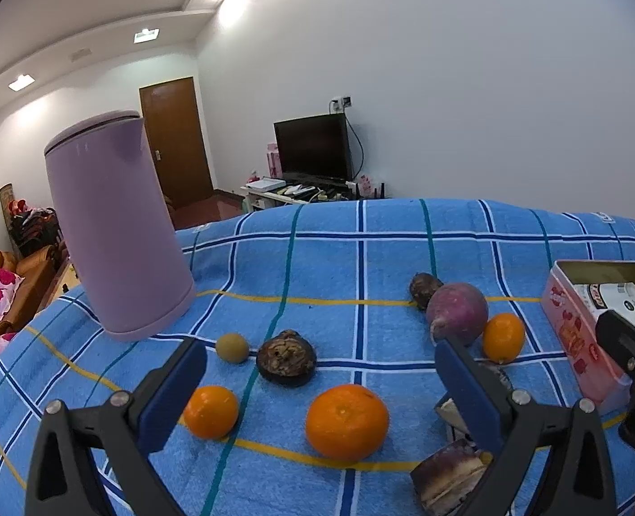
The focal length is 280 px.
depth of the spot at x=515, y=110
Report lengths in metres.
~0.844 m.
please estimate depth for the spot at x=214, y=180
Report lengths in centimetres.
~417.8 cm.
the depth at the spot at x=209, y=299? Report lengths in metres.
~0.289 m.
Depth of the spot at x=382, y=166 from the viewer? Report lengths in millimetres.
~1600 mm.
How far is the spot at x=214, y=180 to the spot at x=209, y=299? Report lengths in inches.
~173.2 in.
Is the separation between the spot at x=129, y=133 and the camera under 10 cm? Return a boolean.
False
